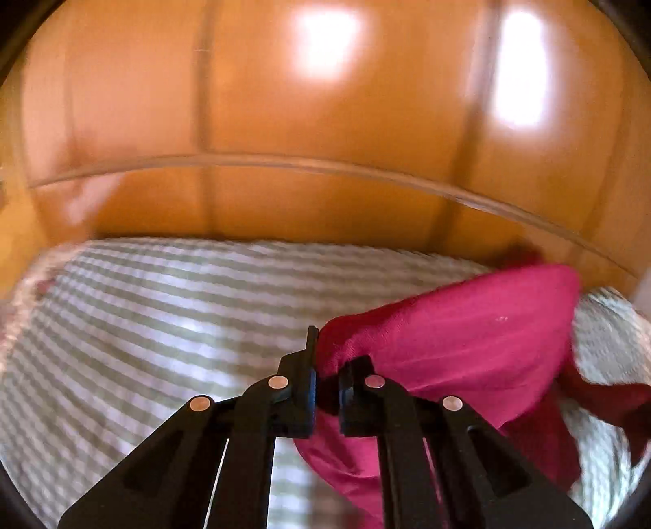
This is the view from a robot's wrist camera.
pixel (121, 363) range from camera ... 18.8 centimeters.
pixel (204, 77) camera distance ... 22.7 centimeters.
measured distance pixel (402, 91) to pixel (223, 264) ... 31.5 centimeters.
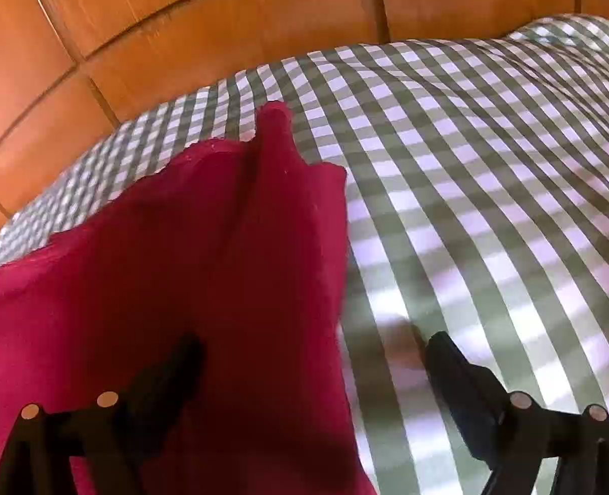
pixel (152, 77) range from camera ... 32.3 centimeters.
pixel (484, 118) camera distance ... 19.1 centimeters.
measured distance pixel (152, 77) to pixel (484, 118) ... 38.0 centimeters.
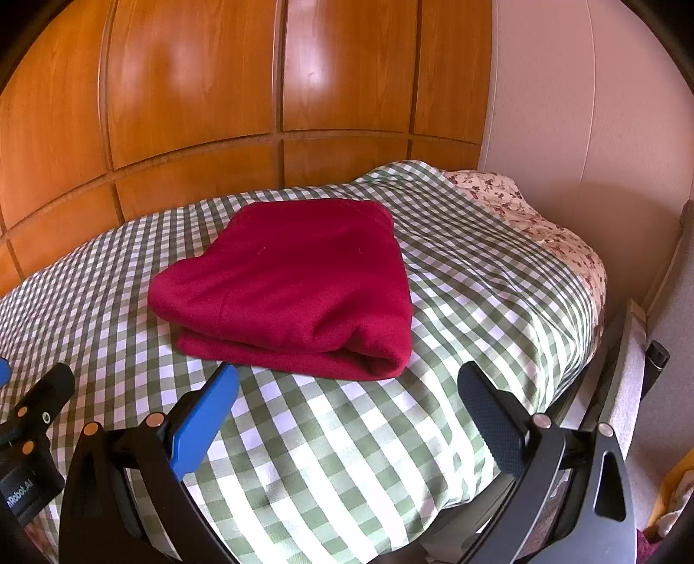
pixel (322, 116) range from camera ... 50.3 centimeters.
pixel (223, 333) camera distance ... 16.2 centimeters.
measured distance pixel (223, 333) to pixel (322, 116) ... 54.2 centimeters.
